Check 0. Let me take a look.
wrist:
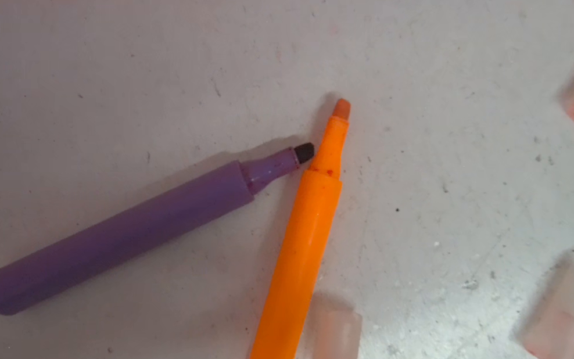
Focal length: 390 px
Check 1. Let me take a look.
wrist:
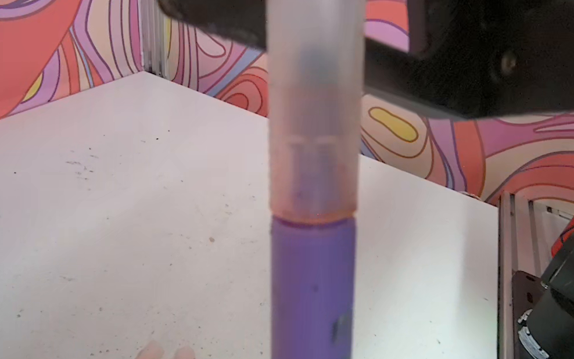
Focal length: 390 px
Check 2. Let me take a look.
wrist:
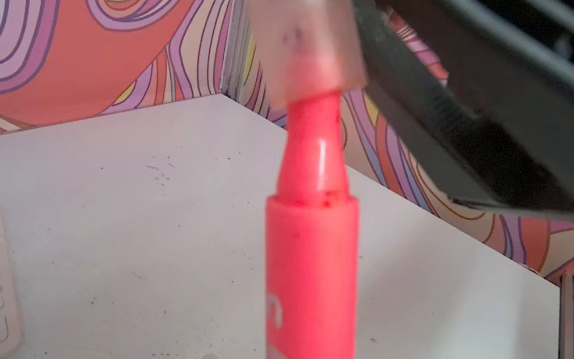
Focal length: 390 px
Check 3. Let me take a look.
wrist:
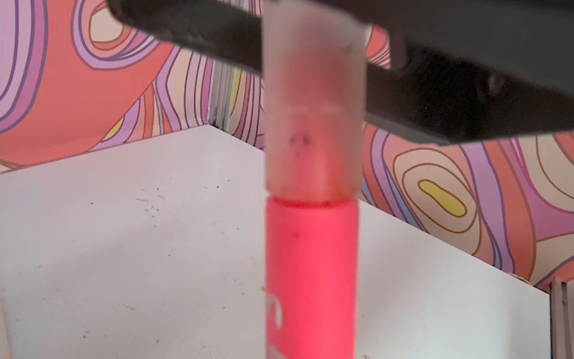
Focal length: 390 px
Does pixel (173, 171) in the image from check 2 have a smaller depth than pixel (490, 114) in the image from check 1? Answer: No
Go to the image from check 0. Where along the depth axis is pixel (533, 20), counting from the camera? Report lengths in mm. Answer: 145 mm
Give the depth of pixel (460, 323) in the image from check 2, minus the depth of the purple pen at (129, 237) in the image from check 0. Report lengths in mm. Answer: 313 mm
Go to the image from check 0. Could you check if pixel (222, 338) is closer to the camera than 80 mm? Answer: No
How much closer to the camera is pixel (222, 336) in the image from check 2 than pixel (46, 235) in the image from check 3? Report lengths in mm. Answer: 102 mm
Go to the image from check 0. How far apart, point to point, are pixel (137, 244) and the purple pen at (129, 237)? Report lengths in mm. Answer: 4 mm
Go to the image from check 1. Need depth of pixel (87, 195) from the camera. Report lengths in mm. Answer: 480 mm
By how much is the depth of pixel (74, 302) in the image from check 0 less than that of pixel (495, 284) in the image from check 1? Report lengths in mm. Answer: 314 mm
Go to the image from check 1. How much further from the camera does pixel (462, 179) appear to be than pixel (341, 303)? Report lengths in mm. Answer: 613 mm
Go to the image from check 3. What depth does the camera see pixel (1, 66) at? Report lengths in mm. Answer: 542 mm
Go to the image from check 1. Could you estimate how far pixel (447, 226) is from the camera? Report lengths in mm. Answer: 542 mm
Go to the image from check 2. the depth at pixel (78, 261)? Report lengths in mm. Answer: 389 mm
